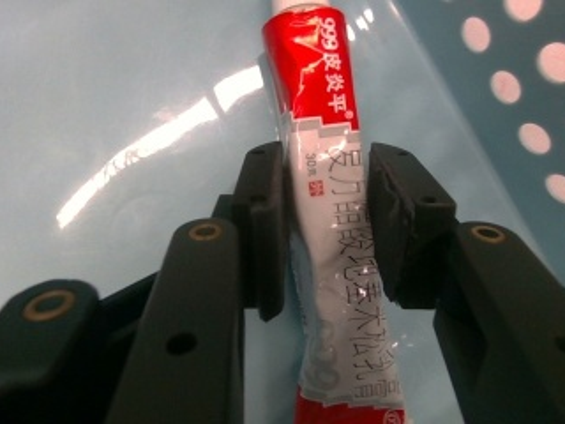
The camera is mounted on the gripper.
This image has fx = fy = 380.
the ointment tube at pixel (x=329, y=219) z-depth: 9.2 cm.
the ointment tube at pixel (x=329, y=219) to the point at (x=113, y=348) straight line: 5.2 cm.
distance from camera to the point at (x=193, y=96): 10.7 cm.
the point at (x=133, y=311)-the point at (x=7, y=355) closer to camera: The point at (x=7, y=355).
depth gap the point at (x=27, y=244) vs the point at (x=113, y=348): 4.3 cm.
